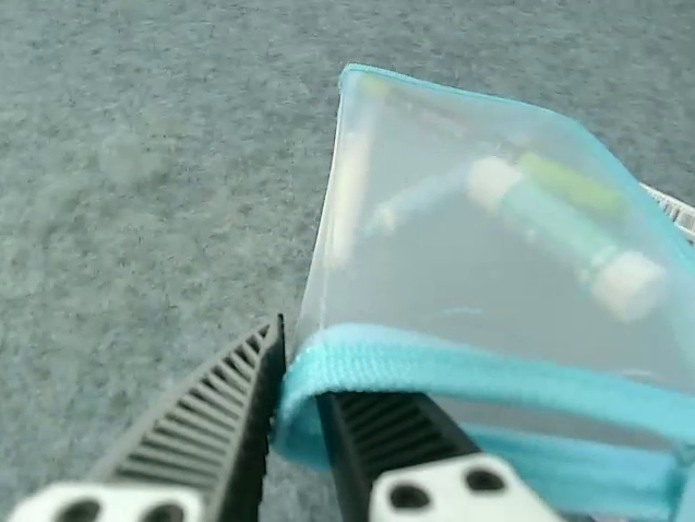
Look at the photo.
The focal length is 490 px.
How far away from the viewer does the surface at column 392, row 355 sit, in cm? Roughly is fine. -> 10
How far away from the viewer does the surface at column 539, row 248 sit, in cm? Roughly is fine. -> 21
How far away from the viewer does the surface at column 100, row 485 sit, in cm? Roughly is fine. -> 7
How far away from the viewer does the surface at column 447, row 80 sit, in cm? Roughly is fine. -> 27
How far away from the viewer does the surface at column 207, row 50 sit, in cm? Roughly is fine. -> 28
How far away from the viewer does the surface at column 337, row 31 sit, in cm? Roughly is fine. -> 29
